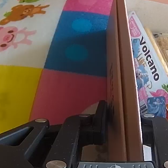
<question>Estimate the camera's range to the colourful play mat at x=7, y=16.</question>
<answer>10.2 inches</answer>
<question>The Volcano packet at x=147, y=67 nearer to the lens than the point at x=6, y=50?</question>
<answer>yes</answer>
<question>Compared with the point at x=83, y=39, is the point at x=138, y=134 farther from the camera?</question>
<answer>no</answer>
<question>which one is more distant the point at x=16, y=57 or the point at x=94, y=15</question>
<answer>the point at x=94, y=15</answer>
<question>how far away is the point at x=87, y=27 from the camera in this shot</question>
<answer>9.0 inches</answer>
<question>Range to the point at x=101, y=24?</question>
<answer>9.1 inches</answer>
